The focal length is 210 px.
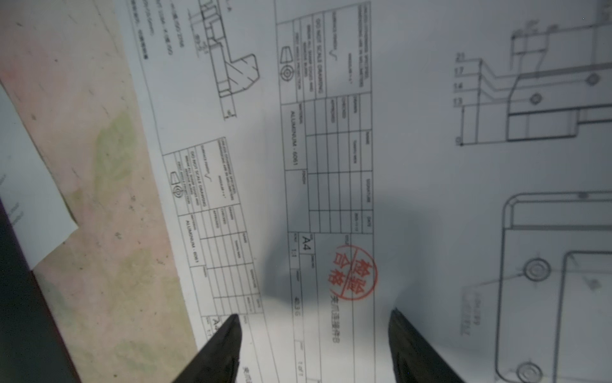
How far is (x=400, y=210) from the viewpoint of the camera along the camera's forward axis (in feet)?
0.290

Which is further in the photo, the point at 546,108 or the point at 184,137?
the point at 184,137

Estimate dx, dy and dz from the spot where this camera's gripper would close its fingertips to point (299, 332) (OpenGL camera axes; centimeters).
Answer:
(-0.4, -1.1, -1.2)

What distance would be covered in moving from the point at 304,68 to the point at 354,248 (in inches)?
2.96

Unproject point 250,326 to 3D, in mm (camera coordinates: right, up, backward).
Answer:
(-31, -62, -112)

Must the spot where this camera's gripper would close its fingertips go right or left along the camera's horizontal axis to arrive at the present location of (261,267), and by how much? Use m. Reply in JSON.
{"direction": "left", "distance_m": 0.023}

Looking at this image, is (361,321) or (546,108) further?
(361,321)

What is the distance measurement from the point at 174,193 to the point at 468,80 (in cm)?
13.9

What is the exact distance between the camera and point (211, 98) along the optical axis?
0.333ft

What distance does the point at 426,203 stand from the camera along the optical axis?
8.6 centimetres

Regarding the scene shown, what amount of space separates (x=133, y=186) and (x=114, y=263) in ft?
0.159

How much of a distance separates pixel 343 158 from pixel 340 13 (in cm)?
5.3

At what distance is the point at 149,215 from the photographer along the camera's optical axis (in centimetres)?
11.9

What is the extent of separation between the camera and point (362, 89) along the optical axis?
8.6 centimetres

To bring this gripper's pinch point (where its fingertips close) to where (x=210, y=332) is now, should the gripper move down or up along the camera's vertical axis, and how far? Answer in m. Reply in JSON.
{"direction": "down", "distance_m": 0.019}

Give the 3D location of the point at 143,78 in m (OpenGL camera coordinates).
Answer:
(-0.085, 0.058, -0.109)

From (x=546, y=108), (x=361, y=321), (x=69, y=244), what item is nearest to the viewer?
(x=546, y=108)

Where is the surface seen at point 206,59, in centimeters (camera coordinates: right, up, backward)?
(-4.9, 6.1, -10.0)

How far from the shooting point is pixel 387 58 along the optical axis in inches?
3.25

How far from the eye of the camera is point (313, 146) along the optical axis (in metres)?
0.093

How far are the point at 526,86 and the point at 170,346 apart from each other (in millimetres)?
205

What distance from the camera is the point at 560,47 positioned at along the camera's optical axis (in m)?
0.070

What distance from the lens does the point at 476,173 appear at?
0.264 ft

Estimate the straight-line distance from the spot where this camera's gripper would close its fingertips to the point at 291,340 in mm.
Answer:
22

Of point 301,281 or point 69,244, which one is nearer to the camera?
point 301,281

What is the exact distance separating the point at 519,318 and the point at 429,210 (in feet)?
0.169

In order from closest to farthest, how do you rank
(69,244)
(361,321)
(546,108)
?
(546,108) → (361,321) → (69,244)
